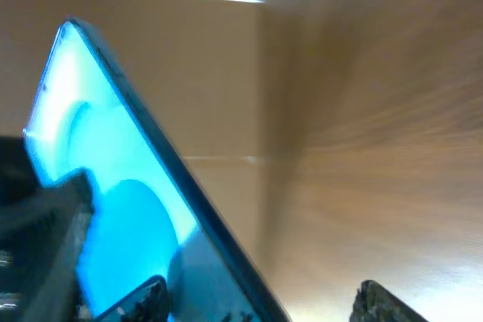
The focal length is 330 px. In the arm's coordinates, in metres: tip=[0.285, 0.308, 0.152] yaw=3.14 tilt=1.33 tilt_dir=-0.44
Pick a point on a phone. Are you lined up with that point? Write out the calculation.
Phone: at (160, 235)
Where the gripper would land if it went straight down: (266, 294)
Gap right in the image ≈ -0.016 m
Gap up in the image ≈ 0.016 m
Image right, in the arm's axes = (cos(yaw), sin(yaw)) = (cos(3.14), sin(3.14)) = (-1.000, 0.002)
Image up, in the arm's axes = (-sin(yaw), cos(yaw)) = (-0.002, -1.000)
Move = gap right × image right + gap up × image up = -0.016 × (-1.000, 0.002) + 0.016 × (-0.002, -1.000) = (0.016, -0.016) m
Target = tip + move = (0.285, 0.308) + (0.016, -0.016) = (0.301, 0.292) m
Distance to move = √(0.016² + (-0.016)²) = 0.023 m
Lined up (within 0.02 m)? 0.023 ≥ 0.02, so no
